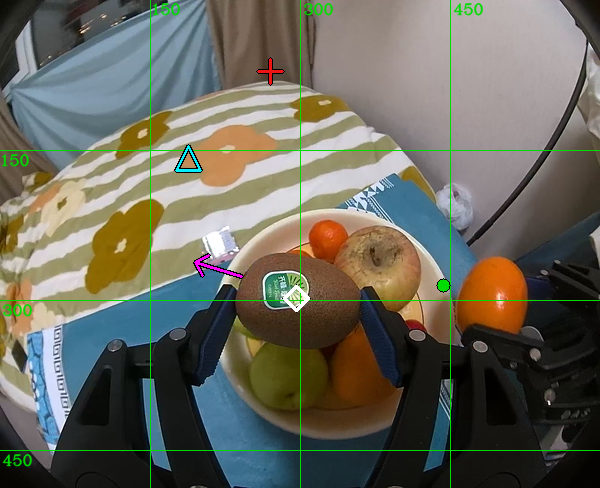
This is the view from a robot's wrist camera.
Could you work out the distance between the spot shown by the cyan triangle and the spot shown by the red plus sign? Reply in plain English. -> Roughly 0.87 m in a straight line.
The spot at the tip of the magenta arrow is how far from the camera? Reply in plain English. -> It's roughly 0.43 m from the lens.
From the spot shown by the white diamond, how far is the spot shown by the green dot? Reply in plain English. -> Straight line: 0.15 m.
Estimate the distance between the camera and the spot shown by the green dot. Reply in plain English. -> That's 0.17 m.
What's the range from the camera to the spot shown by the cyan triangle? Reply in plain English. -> About 0.62 m.
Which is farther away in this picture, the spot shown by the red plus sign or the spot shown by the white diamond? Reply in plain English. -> The spot shown by the red plus sign lies farther out.
